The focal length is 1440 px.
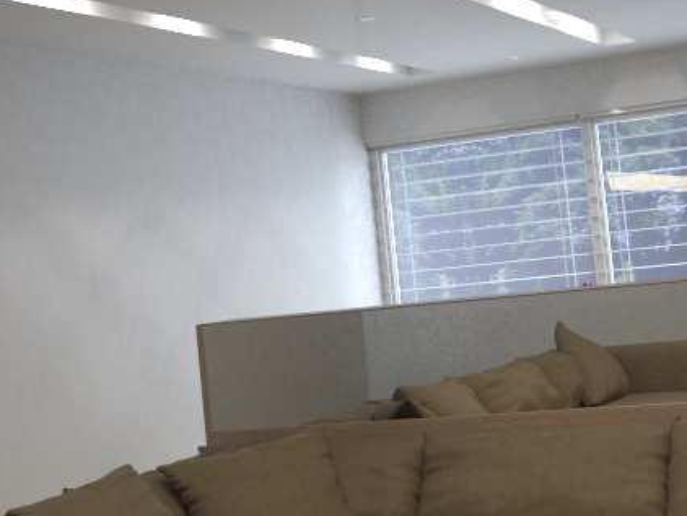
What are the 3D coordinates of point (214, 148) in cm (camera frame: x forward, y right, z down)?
(941, -83, -71)

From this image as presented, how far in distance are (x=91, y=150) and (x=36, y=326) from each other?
1.12 m

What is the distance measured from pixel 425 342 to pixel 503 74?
6.97 meters

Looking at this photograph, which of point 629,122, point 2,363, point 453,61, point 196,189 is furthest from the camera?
point 629,122

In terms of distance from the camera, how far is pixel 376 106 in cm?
1129

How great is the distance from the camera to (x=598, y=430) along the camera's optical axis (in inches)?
144

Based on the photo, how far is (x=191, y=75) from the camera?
924 centimetres

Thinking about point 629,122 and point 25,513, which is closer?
point 25,513

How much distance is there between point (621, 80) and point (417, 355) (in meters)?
6.72

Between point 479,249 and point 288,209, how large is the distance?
1.72 meters

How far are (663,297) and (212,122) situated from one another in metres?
5.99

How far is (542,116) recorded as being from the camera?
10.7 metres

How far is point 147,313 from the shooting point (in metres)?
8.61

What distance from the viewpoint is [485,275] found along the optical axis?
437 inches

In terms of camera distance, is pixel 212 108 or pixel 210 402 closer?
pixel 210 402

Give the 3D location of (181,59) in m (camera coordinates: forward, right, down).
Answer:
(8.78, -0.97, -1.20)

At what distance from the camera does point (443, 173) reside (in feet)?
36.8

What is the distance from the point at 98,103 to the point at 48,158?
59cm

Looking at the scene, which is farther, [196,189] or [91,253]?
[196,189]

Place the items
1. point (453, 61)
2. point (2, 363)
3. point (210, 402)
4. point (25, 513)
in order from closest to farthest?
point (25, 513), point (210, 402), point (2, 363), point (453, 61)

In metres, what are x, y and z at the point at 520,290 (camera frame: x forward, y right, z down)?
(10.97, 1.35, 0.25)

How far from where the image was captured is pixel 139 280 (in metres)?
8.57

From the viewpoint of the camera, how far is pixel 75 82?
820 cm
